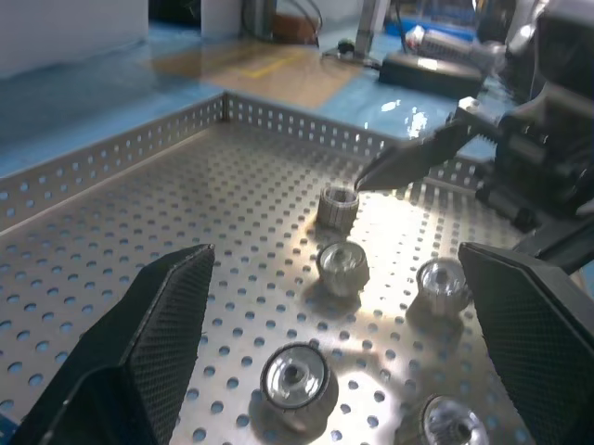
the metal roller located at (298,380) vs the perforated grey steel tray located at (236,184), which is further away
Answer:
The perforated grey steel tray.
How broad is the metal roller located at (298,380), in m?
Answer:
0.037 metres.
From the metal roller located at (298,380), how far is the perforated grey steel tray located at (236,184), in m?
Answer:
0.229 metres.
